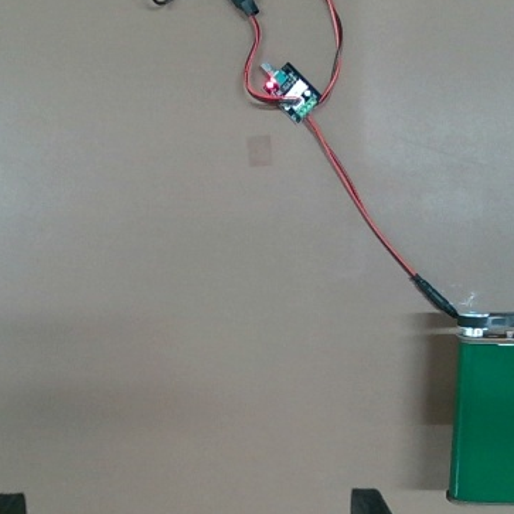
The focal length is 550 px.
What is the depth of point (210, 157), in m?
0.548
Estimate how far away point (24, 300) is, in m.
0.571
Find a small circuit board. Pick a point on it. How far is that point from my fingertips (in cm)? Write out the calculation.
Where the fingertips would meet: pixel (192, 503), depth ≈ 16.4 cm
Small circuit board: pixel (286, 81), depth ≈ 52.9 cm
Forward = object depth - fingertip depth = 52.9 - 16.4 = 36.5 cm
Right of the fingertips ≈ 6.8 cm
Down from the fingertips ≈ -27.0 cm
Distance = sqrt(forward^2 + right^2 + down^2) = sqrt(36.5^2 + 6.8^2 + (-27.0)^2) = 45.9 cm
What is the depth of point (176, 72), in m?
0.541
